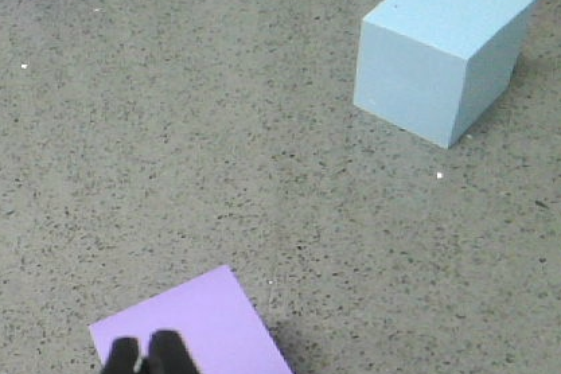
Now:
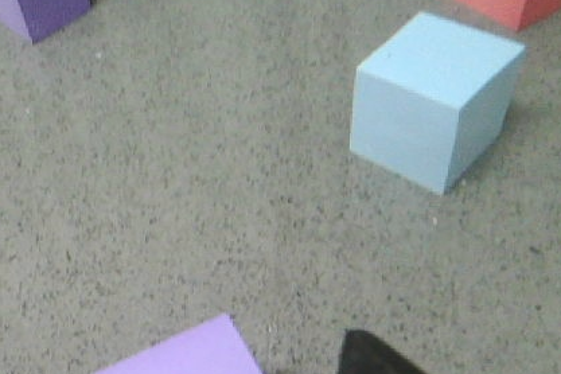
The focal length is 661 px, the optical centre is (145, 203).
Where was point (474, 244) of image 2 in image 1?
[478, 197]
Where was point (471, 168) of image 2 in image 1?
[477, 122]
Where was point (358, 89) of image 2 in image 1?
[363, 42]
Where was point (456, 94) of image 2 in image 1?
[464, 46]
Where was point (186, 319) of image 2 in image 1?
[186, 273]
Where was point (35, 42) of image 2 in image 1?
out of view
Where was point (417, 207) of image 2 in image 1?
[422, 161]
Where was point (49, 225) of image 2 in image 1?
[47, 180]
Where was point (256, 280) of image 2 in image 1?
[257, 234]
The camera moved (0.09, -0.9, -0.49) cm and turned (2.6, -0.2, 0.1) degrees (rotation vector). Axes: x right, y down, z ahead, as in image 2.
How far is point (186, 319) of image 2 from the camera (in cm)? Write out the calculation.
Match in image 1: (186, 273)
Lens distortion: small
Corrected for the turn = (186, 273) rotated by (-2.6, 0.2, -0.1) degrees = (189, 303)
Disparity in y = 303 - 319 = -16 px
Pixels from centre = 303 - 203 = 100 px
Depth = (focal length * move down - pixels from centre * move ahead) / disparity = (661 * (-0.9) - 100 * (-0.49)) / (-16) = (-594.9 - (-49)) / (-16) = -545.9 / (-16) = 34.1 cm
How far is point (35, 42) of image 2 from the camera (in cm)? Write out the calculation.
Match in image 1: out of view, so can't triangulate
Depth ≈ 53.0 cm
